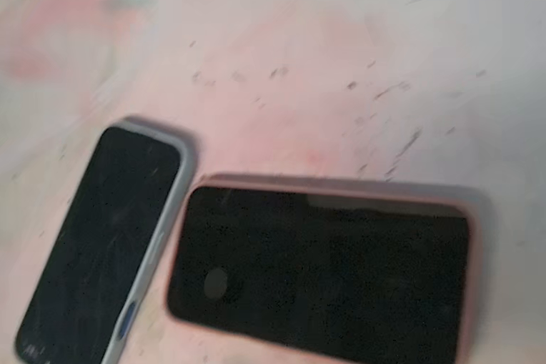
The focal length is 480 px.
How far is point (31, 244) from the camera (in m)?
0.324
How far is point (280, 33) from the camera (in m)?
0.280
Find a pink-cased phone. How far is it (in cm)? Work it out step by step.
Position in the image: (323, 281)
Edge pixels: (179, 241), (465, 298)
Apparent span = √((465 - 179)² + (298 - 241)²) = 292 px
True span ≈ 14.2 cm
Depth = focal length · true span / apparent span = 480 · 14.2 / 292 = 23.3 cm
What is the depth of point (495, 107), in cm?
22.0
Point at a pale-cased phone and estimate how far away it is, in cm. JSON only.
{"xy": [101, 263], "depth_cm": 28.0}
